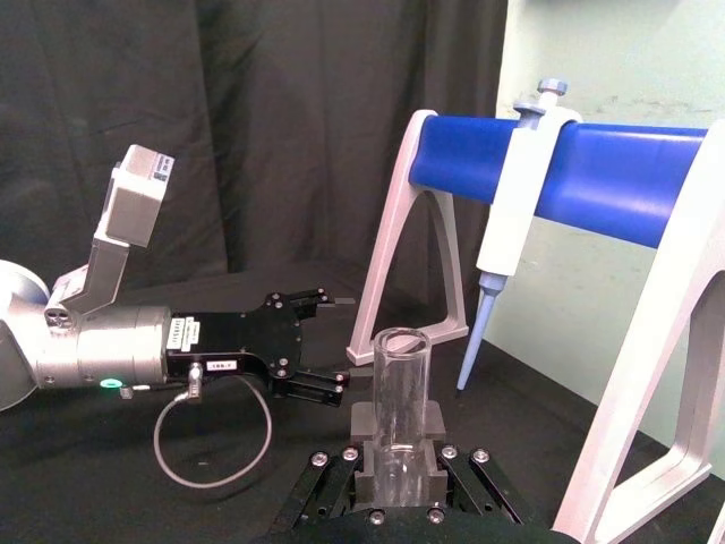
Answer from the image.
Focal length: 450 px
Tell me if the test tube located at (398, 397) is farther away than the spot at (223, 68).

No

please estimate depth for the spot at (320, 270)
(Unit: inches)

31.2 inches

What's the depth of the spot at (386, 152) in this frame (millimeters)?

806 millimeters

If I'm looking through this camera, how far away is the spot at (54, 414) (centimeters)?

42.3 centimeters

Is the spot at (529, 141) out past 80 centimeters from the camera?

No

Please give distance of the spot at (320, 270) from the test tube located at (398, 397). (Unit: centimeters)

66.2 centimeters

